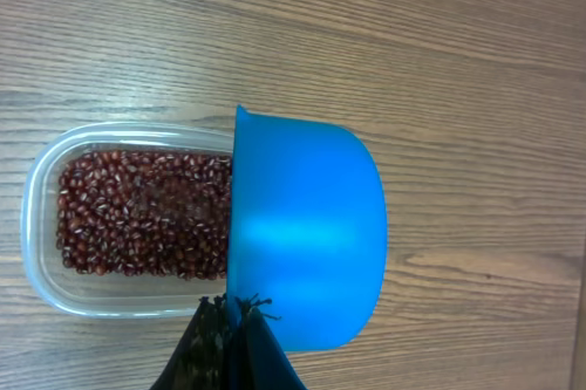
Give me the range from the camera to the blue scoop @ column 307, row 250. Round it. Tell me briefly. Depth: 10 cm.
Based on the hand-eye camera, up or down to aim at the blue scoop @ column 307, row 250? Tell me briefly. Should be up.
Measure the gap from the fingertips to the bowl @ column 113, row 296. Round it. Tell me briefly. approx 19 cm
sideways offset the blue scoop @ column 307, row 250 vs gripper
Round it. Tell me briefly. 2 cm to the right, more or less.
